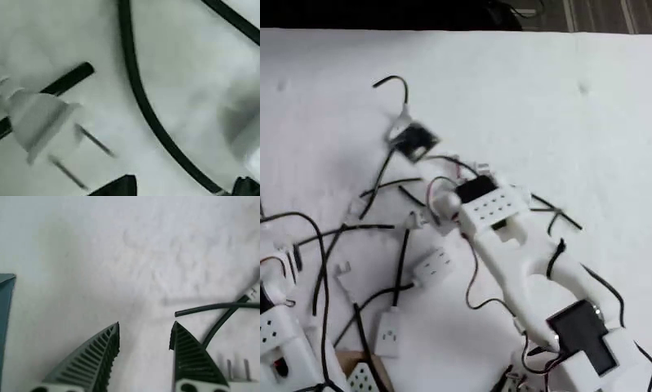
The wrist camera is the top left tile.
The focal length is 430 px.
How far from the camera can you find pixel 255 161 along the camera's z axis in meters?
0.138

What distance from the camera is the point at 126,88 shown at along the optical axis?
0.513ft

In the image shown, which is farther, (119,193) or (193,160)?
(193,160)

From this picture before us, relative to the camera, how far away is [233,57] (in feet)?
0.511

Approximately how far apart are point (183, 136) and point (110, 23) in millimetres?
48

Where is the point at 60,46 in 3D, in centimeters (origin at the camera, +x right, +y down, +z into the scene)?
(-2.4, -1.8, 15.5)

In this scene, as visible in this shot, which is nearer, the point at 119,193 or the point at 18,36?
the point at 119,193

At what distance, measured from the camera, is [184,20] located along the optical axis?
0.155m

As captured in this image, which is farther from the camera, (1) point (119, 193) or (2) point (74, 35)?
(2) point (74, 35)

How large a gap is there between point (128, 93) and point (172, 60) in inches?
0.78

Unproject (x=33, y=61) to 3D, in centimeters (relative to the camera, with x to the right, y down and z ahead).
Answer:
(-3.4, -1.3, 15.5)

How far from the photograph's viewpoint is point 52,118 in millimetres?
142

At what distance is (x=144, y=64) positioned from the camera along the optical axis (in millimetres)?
156

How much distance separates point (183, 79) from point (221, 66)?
0.049 ft

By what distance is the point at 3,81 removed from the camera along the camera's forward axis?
154 millimetres

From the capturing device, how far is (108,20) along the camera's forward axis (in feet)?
0.507

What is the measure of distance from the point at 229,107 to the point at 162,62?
30 mm

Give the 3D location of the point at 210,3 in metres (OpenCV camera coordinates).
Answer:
(0.028, -0.033, 0.151)

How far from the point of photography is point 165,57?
156 mm

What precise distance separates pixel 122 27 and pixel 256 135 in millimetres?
59

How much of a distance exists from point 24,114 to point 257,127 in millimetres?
79
